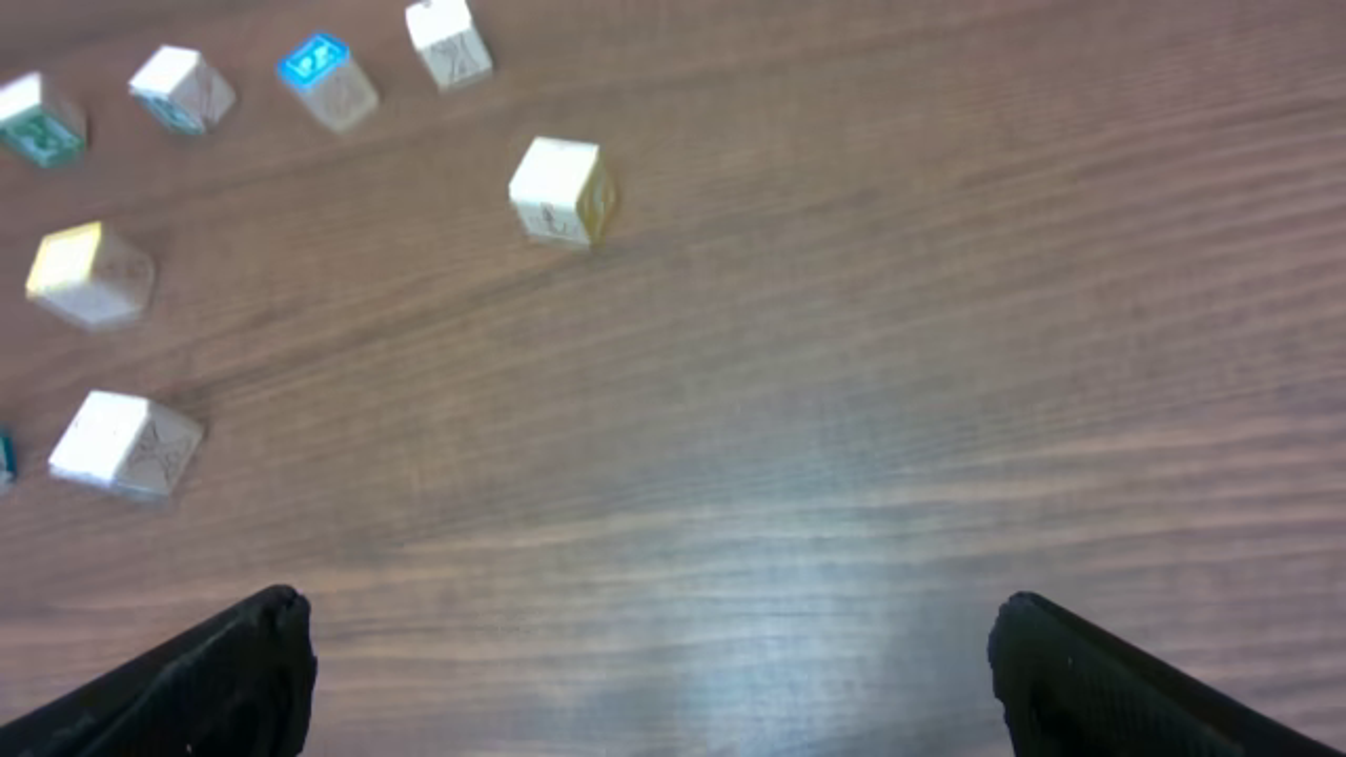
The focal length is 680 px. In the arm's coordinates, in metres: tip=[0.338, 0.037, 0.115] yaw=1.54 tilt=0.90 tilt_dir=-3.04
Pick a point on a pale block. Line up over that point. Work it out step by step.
Pale block: pixel (91, 276)
Where the gripper would land: (734, 674)
Offset right in the image ≈ -0.277 m
Offset up in the image ≈ 0.158 m
Image right, in the arm's axes = (cos(yaw), sin(yaw)) = (cos(1.54), sin(1.54)) = (0.031, 1.000)
Image up, in the arm's axes = (-sin(yaw), cos(yaw)) = (-1.000, 0.031)
Move = offset right * image right + offset up * image up = -0.277 * (0.031, 1.000) + 0.158 * (-1.000, 0.031) = (-0.167, -0.272) m
Target = tip + move = (0.338, 0.037) + (-0.167, -0.272) = (0.171, -0.235) m
Distance to move = sqrt((-0.167)^2 + (-0.272)^2) = 0.319 m
Lined up before moving (within 0.02 m)? 0.319 >= 0.02, so no
